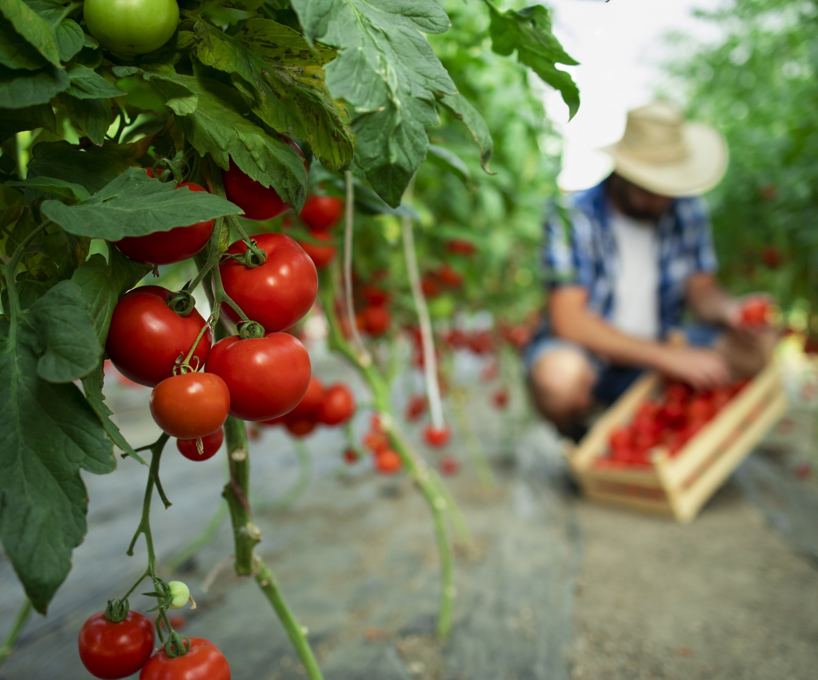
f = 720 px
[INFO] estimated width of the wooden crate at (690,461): 12 inches.
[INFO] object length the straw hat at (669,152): 12 inches.
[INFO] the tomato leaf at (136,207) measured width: 2 inches.
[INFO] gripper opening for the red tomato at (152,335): 3 inches.
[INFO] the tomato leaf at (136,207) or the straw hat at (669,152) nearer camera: The tomato leaf.
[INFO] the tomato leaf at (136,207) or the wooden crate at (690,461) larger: The wooden crate.
